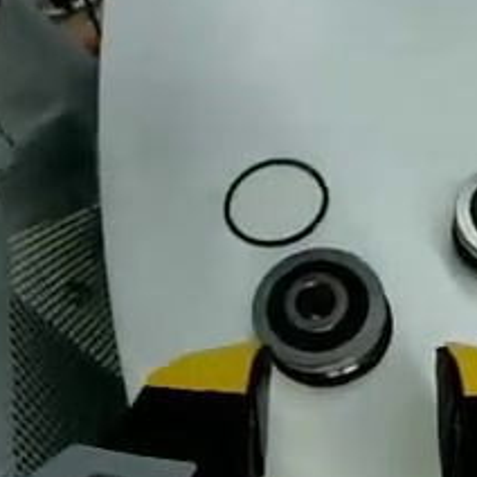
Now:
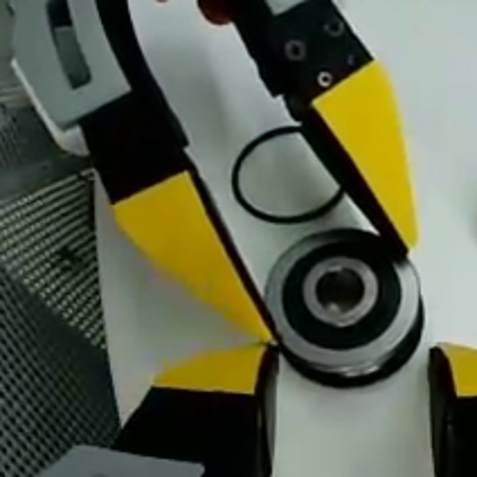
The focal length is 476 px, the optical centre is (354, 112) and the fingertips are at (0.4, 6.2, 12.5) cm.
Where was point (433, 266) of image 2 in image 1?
[401, 278]
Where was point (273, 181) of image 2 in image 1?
[259, 209]
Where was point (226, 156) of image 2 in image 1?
[219, 187]
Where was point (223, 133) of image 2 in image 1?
[216, 167]
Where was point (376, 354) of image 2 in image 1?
[353, 356]
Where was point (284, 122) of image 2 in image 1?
[269, 156]
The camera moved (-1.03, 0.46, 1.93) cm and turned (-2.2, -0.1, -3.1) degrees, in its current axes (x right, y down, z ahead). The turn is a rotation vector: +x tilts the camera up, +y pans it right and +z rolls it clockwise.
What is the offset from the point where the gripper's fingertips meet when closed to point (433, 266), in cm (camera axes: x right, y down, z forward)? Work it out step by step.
Same point in image 1: (401, 278)
Lens distortion: small
With the camera's turn undone = (401, 278) rotated by (2.2, 0.1, 3.1) degrees = (393, 260)
Disparity in x = 393 - 433 = -40 px
Pixels from centre = 393 - 354 = 39 px
Depth = (focal length × move right - pixels from centre × move ahead) / disparity = (476 × (-1.03) - 39 × 1.93) / (-40) = (-490.28 - 75.27) / (-40) = -565.55 / (-40) = 14.1 cm
Right of the camera ≈ 2.4 cm
Down from the camera ≈ 4.8 cm
Offset = (right, down, depth) - fingertips = (2.4, 4.8, 14.1) - (0.4, 6.2, 12.5) = (2.0, -1.4, 1.6) cm
Between the fingers? no
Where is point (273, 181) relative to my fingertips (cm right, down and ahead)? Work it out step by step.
Same point in image 1: (259, 209)
Lens distortion: small
With the camera's turn undone = (259, 209) rotated by (2.2, 0.1, 3.1) degrees = (256, 185)
Disparity in x = 256 - 273 = -17 px
Pixels from centre = 256 - 354 = -98 px
Depth = (focal length × move right - pixels from centre × move ahead) / disparity = (476 × (-1.03) - (-98) × 1.93) / (-17) = (-490.28 - (-189.14)) / (-17) = -301.14 / (-17) = 17.7 cm
Right of the camera = (x - centre x) × depth / focal length = (273 - 354) × 17.7 / 476 = -3.0 cm
Down from the camera = (y - centre y) × depth / focal length = (181 - 112) × 17.7 / 476 = 2.6 cm
Offset = (right, down, depth) - fingertips = (-3.0, 2.6, 17.7) - (0.4, 6.2, 12.5) = (-3.4, -3.6, 5.2) cm
Between the fingers? no
